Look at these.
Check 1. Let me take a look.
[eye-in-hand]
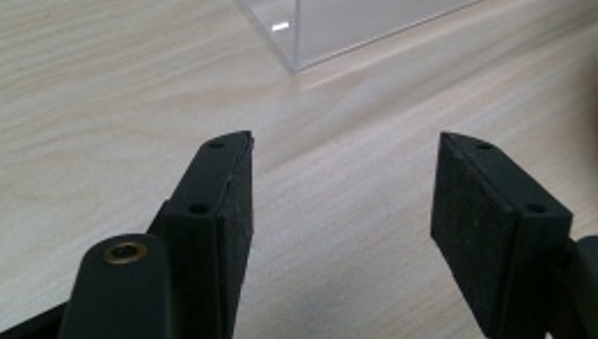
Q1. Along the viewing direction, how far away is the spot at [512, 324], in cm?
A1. About 8.2 cm.

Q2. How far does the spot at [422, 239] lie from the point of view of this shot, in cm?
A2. That's 14.5 cm.

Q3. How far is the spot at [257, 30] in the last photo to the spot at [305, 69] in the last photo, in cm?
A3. Roughly 2.6 cm in a straight line.

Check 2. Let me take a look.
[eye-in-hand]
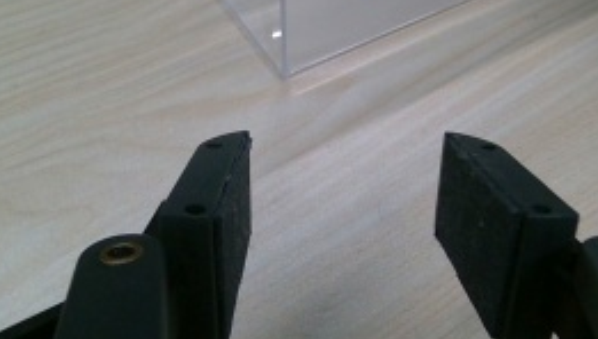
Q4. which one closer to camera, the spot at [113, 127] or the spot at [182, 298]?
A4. The spot at [182, 298] sits closer.

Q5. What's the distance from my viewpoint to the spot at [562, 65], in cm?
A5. It's roughly 18.6 cm from the lens.

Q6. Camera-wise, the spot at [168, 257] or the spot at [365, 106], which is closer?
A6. The spot at [168, 257] is closer to the camera.

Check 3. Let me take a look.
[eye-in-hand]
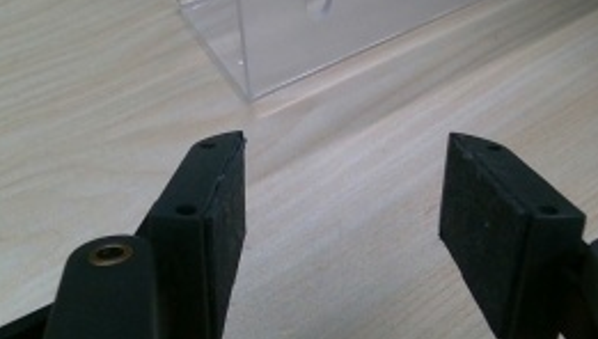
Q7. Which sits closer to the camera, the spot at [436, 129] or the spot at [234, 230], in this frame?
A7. The spot at [234, 230] is nearer.

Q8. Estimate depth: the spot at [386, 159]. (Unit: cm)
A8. Its depth is about 17.2 cm.

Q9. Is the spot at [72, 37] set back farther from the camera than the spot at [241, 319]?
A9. Yep

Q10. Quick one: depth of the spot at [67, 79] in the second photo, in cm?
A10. 18.0 cm, roughly.

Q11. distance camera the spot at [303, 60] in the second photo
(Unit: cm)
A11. It's roughly 17.5 cm from the lens.

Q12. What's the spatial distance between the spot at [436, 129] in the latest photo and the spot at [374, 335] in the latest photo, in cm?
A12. roughly 7.9 cm

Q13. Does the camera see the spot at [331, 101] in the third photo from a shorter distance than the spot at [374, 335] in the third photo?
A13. Nope

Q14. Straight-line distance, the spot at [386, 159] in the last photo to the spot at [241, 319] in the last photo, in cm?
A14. Somewhere around 7.3 cm.

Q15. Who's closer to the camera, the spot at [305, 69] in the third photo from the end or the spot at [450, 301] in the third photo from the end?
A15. The spot at [450, 301] in the third photo from the end is nearer the lens.

